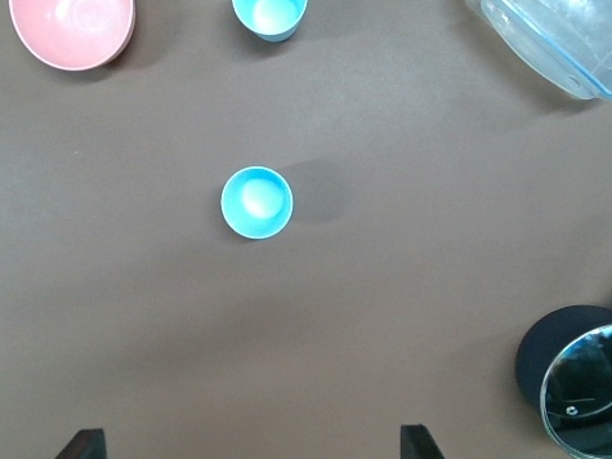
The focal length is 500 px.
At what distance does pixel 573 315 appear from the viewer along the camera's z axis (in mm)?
605

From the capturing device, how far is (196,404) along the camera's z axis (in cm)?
65.4

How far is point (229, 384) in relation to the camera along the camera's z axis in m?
0.650

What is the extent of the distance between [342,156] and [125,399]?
42.9 centimetres

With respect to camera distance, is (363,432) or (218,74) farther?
(363,432)

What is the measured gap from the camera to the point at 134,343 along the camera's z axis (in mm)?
643

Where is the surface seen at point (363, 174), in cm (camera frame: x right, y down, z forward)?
(7.0, -6.6, 60.9)

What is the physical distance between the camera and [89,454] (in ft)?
0.429

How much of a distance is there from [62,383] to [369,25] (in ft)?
1.974

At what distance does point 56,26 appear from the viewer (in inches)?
22.65

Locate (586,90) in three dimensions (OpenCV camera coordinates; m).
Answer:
(0.294, -0.145, 0.534)

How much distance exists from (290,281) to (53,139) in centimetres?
34.1

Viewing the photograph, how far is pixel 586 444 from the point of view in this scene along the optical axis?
591mm

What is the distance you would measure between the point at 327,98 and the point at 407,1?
0.139 meters

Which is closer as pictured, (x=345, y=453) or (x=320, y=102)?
(x=320, y=102)

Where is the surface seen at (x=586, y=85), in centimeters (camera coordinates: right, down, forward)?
(29.0, -14.8, 52.7)

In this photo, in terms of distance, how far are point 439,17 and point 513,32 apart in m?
0.087

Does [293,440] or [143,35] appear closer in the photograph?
[143,35]

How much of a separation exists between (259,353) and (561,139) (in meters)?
0.452

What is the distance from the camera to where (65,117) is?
1.972 ft

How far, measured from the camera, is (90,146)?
0.606 metres
